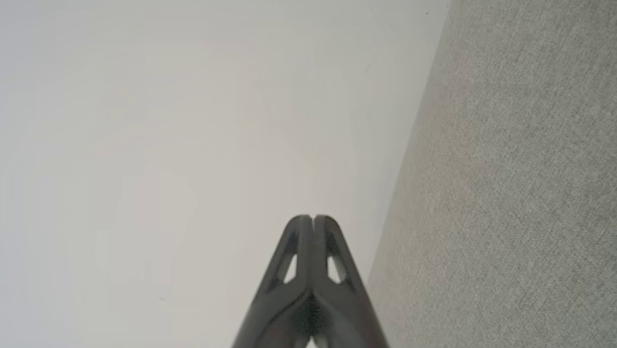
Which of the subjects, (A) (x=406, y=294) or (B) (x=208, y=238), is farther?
(B) (x=208, y=238)

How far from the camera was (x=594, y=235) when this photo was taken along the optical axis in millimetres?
169

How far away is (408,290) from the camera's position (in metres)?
0.346

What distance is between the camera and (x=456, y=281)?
27.3 cm

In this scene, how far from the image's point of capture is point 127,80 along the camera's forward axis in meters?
0.585

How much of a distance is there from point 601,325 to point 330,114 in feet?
1.661

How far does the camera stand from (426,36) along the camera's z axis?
58.6cm

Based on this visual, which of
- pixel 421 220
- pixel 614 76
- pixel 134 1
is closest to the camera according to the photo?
pixel 614 76

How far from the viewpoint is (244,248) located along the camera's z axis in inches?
29.31

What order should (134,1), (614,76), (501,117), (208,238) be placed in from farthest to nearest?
(208,238)
(134,1)
(501,117)
(614,76)

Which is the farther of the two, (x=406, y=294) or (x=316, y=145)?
(x=316, y=145)

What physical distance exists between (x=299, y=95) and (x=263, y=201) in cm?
19.1

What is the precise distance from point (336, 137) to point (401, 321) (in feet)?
1.155

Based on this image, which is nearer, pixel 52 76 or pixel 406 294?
pixel 406 294

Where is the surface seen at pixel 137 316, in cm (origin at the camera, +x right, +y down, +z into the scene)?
(-31.4, 26.2, 78.9)

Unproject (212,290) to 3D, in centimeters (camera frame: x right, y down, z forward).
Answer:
(-17.3, 20.9, 77.4)

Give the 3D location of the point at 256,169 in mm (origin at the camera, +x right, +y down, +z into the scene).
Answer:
(-83, -7, 674)

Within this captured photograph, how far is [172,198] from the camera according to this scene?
0.682 metres

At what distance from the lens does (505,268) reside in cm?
22.4

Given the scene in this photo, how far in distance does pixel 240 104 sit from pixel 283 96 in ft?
0.210

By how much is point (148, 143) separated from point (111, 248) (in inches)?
8.33

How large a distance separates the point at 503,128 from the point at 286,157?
458 millimetres

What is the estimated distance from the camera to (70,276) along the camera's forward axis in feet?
2.441
